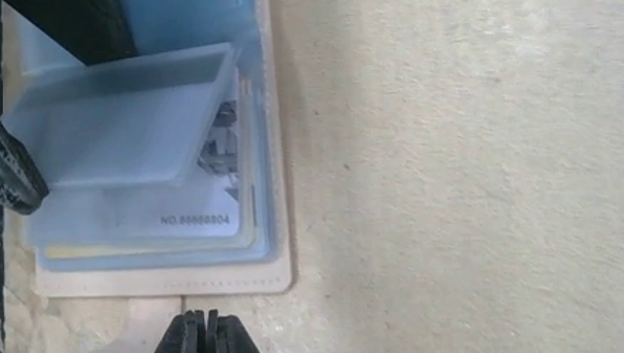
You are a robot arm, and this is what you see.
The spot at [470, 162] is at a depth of 18.3 cm.
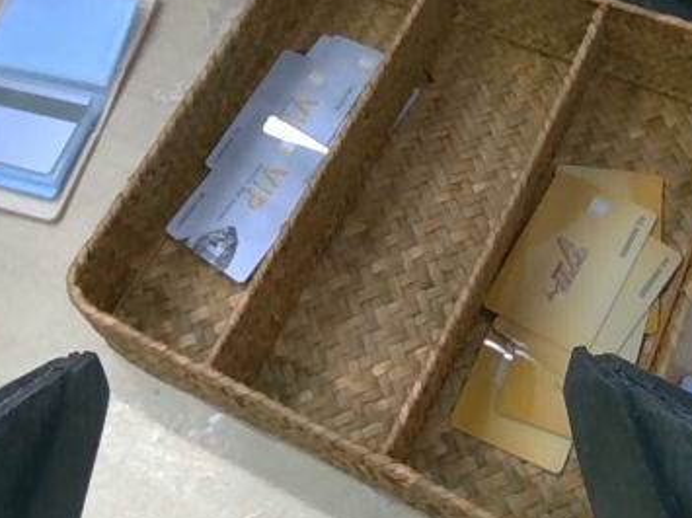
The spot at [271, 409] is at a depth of 35.4 cm.
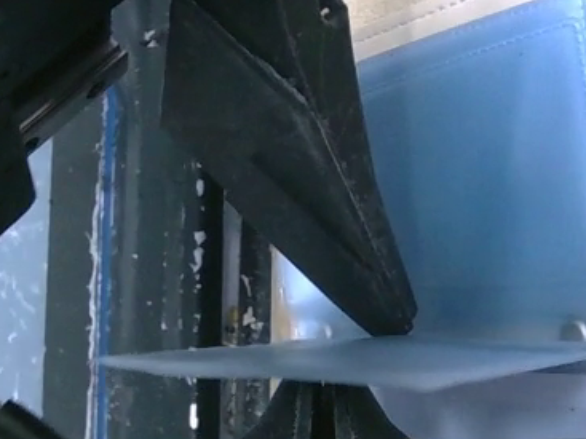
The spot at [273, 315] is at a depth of 21.6 cm.
